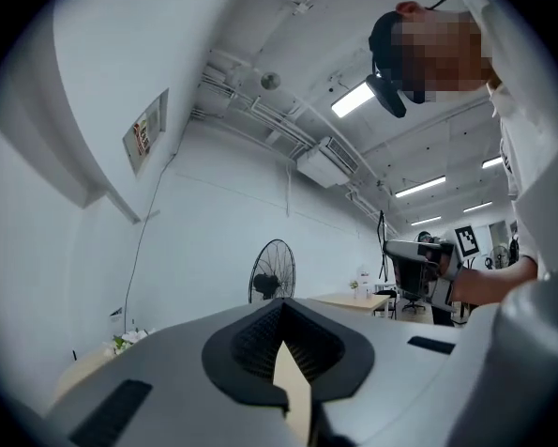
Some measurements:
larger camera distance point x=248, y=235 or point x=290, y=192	point x=290, y=192
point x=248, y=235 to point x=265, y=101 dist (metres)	1.85
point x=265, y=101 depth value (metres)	1.59
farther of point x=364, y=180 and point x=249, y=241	point x=364, y=180
